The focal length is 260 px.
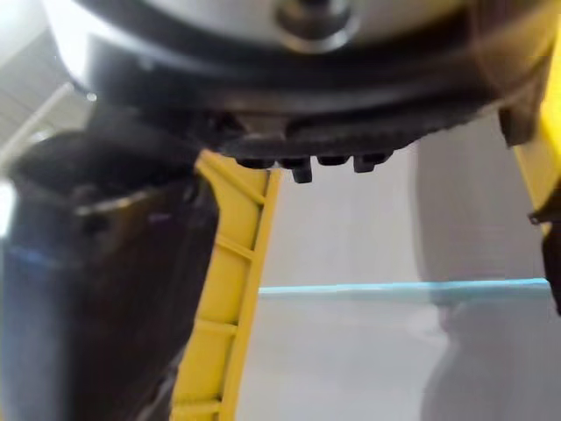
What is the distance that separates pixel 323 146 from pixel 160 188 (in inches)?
1.39

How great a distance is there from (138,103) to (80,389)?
5.1 centimetres

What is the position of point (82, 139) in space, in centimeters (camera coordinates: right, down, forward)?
(-3.4, -1.3, 4.4)

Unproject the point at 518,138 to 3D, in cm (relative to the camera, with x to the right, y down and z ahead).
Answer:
(10.3, -3.4, 11.6)

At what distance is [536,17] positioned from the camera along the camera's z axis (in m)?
0.043

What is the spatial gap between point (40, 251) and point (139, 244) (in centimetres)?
1.3

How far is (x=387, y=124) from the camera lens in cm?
5.4

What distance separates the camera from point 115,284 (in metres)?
0.045

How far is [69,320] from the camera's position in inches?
1.66

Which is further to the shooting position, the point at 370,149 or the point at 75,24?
the point at 370,149

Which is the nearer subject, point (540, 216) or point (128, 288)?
point (128, 288)

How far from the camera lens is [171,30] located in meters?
0.042

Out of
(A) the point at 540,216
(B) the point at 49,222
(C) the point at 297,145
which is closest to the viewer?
(B) the point at 49,222

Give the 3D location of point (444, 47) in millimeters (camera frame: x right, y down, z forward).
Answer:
(26, -27, 43)

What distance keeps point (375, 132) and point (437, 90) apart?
0.043 feet

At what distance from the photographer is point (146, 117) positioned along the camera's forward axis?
48mm

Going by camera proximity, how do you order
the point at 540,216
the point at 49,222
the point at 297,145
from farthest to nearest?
the point at 540,216
the point at 297,145
the point at 49,222

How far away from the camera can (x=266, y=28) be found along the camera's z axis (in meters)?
0.043

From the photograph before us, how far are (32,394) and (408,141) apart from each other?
0.325ft

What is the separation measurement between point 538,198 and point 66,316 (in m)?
0.160

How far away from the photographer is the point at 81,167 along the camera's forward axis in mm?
42

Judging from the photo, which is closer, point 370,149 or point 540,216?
point 370,149

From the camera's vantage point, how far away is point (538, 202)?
0.378ft
